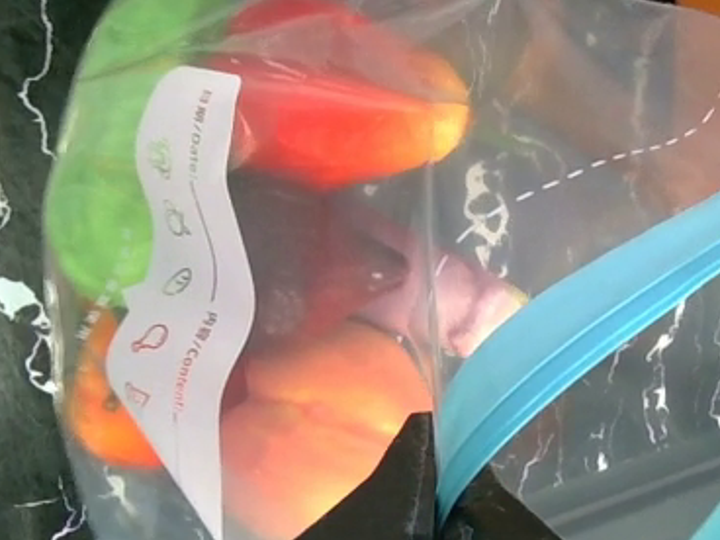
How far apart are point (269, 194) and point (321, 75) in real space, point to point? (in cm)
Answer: 3.9 cm
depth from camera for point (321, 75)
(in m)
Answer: 0.236 m
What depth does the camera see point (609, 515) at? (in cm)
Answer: 47.6 cm
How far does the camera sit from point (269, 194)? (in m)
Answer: 0.238 m
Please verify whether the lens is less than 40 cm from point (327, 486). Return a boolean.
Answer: true
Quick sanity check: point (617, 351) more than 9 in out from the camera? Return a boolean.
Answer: true
